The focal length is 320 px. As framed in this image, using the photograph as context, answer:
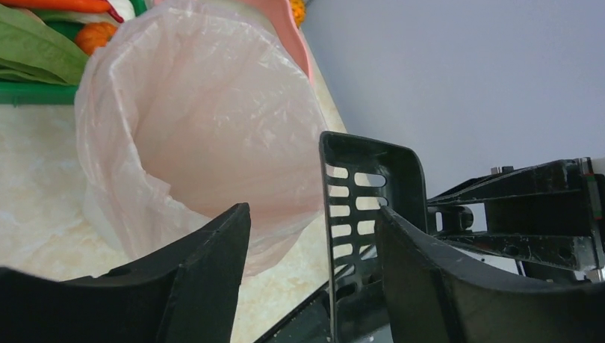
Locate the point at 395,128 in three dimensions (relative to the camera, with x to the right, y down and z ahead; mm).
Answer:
(257, -120, 887)

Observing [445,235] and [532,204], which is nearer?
[532,204]

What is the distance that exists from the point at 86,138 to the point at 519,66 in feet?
2.575

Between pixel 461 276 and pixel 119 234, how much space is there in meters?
0.264

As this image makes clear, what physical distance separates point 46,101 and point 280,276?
45.1 centimetres

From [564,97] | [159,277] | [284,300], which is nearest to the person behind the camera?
[159,277]

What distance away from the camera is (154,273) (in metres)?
0.073

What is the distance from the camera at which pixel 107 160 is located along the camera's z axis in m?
0.224

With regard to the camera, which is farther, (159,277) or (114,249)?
(114,249)

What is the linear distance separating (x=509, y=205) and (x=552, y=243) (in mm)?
44

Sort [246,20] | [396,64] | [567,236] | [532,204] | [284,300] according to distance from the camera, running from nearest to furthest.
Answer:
[567,236]
[532,204]
[246,20]
[284,300]
[396,64]

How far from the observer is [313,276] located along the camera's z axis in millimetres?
658

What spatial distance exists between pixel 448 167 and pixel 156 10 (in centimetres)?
75.5

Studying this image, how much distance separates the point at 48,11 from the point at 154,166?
0.820ft

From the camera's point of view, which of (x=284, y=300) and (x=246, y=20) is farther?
(x=284, y=300)

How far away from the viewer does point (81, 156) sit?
233 mm

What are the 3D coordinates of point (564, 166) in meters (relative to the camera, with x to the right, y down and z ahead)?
(0.170, -0.003, 0.204)

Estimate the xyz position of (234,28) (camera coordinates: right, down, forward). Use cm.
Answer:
(-6.8, -14.2, 32.0)

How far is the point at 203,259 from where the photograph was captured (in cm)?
8.9

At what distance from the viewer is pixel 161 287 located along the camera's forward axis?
0.066 m

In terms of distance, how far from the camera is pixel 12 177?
1.291ft

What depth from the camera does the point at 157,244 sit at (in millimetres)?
252

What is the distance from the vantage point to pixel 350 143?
19.0 cm
